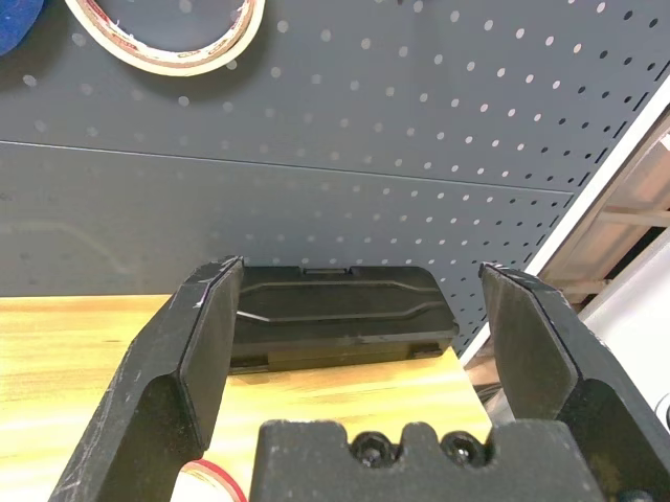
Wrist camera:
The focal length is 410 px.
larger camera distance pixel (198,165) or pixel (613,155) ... pixel (613,155)
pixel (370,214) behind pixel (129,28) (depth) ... 129 mm
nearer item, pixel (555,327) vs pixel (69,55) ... pixel (555,327)
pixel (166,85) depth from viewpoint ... 234 mm
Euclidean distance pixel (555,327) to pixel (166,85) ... 231 mm
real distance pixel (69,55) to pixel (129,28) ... 35 mm
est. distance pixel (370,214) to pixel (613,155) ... 232 mm
